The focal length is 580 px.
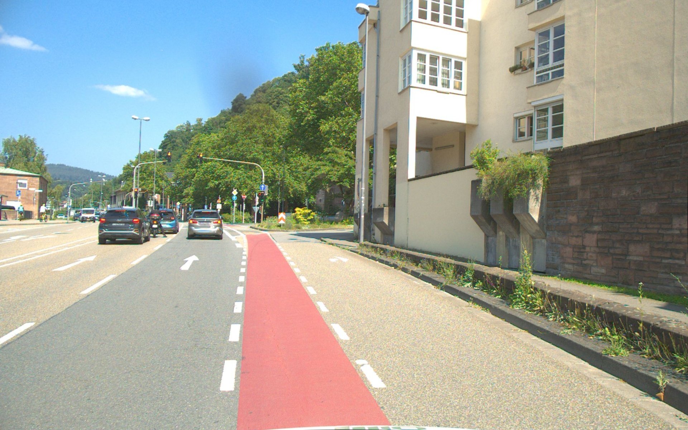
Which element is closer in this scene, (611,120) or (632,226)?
(632,226)

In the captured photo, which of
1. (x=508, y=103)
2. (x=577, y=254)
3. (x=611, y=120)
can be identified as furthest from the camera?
(x=508, y=103)

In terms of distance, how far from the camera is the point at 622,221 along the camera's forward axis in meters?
12.0

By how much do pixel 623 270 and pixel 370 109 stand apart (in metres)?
20.1

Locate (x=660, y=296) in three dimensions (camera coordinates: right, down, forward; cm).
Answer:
(547, 142, 1019)

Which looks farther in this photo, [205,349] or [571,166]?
[571,166]

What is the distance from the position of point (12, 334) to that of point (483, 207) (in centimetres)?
1270

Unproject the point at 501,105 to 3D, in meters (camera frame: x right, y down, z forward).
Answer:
(6.53, -4.35, 24.84)

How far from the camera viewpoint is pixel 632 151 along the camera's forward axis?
11.8 m

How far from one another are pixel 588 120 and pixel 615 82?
4.77ft

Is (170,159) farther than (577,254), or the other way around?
(170,159)

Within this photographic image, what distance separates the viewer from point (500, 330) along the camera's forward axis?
777 centimetres

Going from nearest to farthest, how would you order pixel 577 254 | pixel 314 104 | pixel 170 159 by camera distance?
pixel 577 254
pixel 170 159
pixel 314 104

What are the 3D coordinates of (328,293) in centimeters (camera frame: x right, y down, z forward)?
(-41, 151, 1118)

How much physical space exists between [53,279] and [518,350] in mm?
10888

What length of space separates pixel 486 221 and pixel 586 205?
4.14 metres

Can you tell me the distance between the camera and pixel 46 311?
8957 millimetres

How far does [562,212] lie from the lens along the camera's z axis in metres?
13.9

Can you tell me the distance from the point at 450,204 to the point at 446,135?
1021 centimetres

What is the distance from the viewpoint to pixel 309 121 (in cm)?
6427

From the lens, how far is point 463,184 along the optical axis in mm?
19341

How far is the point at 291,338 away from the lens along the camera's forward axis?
7292mm

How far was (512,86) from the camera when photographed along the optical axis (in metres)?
24.3
